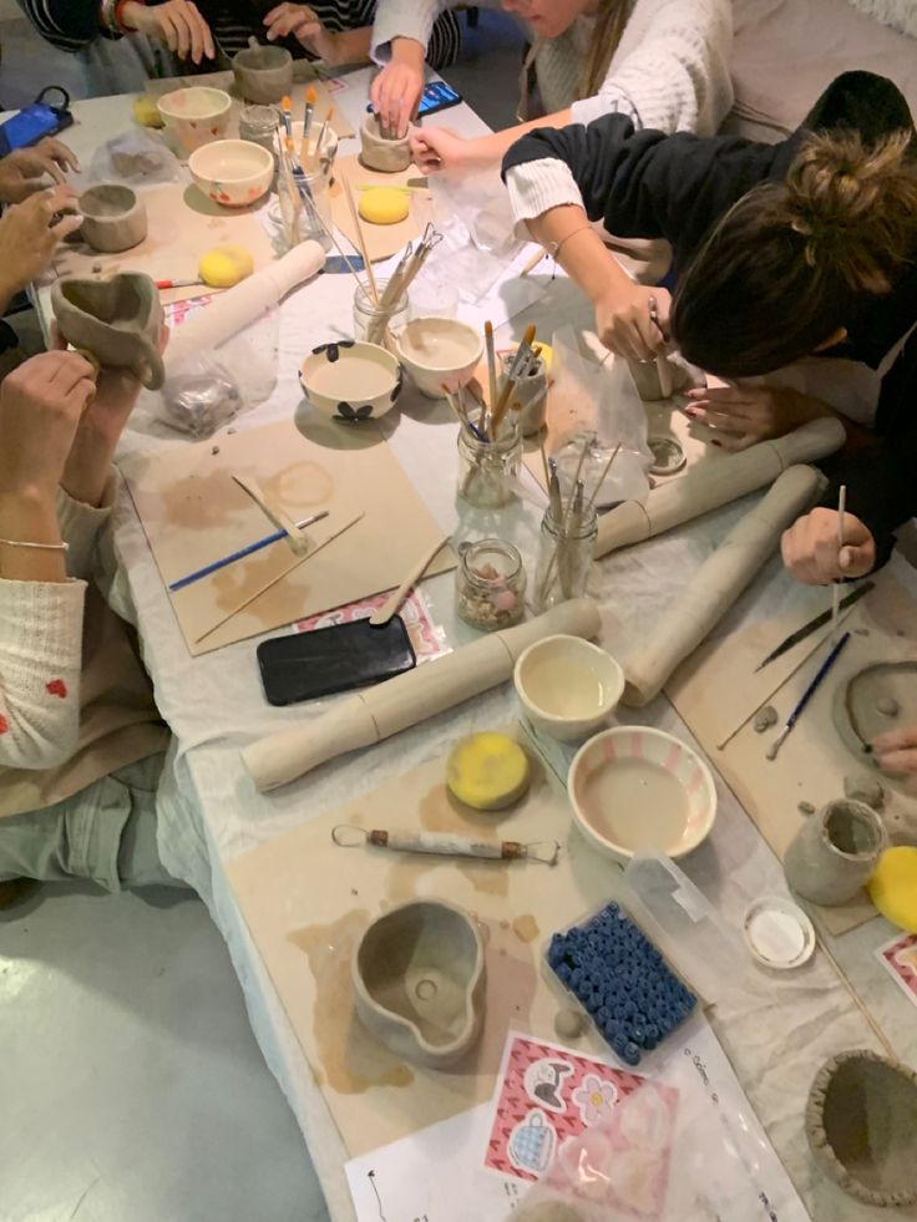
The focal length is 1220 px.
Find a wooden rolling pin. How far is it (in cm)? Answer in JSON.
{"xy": [409, 698], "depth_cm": 109.2}
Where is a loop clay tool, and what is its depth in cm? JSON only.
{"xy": [446, 843], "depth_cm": 102.0}
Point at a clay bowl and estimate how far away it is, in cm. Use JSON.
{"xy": [421, 982], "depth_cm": 96.5}
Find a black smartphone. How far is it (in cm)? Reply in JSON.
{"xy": [333, 659], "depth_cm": 114.3}
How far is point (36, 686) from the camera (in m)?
1.138
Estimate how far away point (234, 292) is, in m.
1.475
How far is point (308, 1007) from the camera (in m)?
0.947
